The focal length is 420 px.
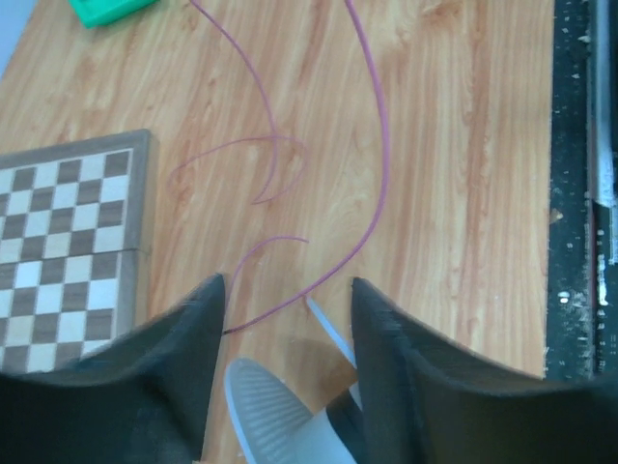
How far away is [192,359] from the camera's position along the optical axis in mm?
104

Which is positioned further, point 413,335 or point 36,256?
point 36,256

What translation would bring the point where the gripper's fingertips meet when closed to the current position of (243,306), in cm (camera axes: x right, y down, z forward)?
(-5.6, 5.4, 25.3)

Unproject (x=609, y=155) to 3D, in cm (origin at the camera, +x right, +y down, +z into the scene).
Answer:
(27.3, -7.0, 38.7)

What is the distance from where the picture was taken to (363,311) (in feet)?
0.44

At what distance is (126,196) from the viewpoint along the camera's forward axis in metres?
0.44

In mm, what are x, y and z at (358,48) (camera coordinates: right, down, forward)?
(56, -208, 478)

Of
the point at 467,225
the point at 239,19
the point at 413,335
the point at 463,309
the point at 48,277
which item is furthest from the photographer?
the point at 239,19

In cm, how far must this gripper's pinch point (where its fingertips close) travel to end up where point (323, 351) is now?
24.4

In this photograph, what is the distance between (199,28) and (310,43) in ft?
0.51

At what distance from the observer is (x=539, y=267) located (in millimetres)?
366

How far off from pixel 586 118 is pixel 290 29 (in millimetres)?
334

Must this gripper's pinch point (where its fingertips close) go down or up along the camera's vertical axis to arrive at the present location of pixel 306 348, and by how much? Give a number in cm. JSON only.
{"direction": "down", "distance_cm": 8.7}

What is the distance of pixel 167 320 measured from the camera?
0.316ft

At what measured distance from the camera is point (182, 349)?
0.09 metres

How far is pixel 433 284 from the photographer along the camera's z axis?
14.86 inches

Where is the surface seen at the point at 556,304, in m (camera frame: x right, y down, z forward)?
(0.215, 0.063, 0.369)

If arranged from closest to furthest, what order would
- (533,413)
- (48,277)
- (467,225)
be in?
(533,413) → (467,225) → (48,277)

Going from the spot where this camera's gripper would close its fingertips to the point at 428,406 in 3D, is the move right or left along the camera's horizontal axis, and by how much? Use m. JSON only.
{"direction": "right", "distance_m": 0.028}

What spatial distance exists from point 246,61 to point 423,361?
0.49m

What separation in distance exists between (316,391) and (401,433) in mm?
294

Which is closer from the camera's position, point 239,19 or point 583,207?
point 583,207

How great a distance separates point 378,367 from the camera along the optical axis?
0.11m

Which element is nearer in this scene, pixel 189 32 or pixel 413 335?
pixel 413 335

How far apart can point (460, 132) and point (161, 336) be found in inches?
15.72

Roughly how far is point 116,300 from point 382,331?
14.23 inches

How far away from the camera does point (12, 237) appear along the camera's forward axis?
447 millimetres
